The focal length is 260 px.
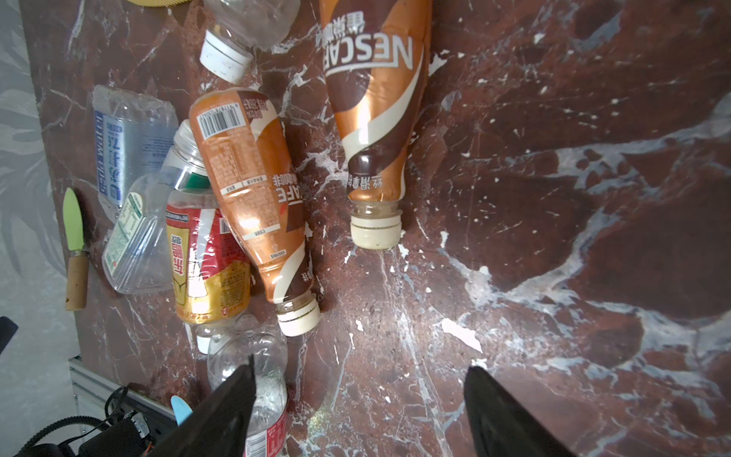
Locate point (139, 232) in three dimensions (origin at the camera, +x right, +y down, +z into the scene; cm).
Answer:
(-19.7, 0.3, 21.7)

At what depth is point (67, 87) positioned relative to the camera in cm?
38.8

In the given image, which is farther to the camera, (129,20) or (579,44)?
(129,20)

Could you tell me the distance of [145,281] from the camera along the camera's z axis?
24.0 centimetres

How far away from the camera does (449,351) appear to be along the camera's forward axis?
173 mm

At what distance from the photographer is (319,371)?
0.733ft

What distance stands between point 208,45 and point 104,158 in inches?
6.43

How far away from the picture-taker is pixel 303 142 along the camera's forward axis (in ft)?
0.680

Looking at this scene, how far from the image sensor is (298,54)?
0.201 meters

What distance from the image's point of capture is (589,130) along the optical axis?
133mm

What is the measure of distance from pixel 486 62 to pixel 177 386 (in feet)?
1.532

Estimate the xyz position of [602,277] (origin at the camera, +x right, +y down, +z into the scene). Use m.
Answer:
(0.121, 0.023, 0.136)

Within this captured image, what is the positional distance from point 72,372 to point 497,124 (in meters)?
0.854

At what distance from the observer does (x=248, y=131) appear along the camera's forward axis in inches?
6.43

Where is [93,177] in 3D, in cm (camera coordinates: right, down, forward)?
(-41.8, -7.4, 38.1)

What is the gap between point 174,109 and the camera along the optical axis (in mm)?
262

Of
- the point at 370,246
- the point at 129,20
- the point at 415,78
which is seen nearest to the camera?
the point at 415,78

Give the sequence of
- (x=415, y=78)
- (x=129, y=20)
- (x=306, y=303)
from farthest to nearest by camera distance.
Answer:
(x=129, y=20)
(x=306, y=303)
(x=415, y=78)

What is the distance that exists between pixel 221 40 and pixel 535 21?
193 mm

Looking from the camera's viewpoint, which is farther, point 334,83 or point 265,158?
point 265,158

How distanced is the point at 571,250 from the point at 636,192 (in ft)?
0.119

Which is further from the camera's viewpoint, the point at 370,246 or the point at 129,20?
the point at 129,20

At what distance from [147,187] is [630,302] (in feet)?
1.122
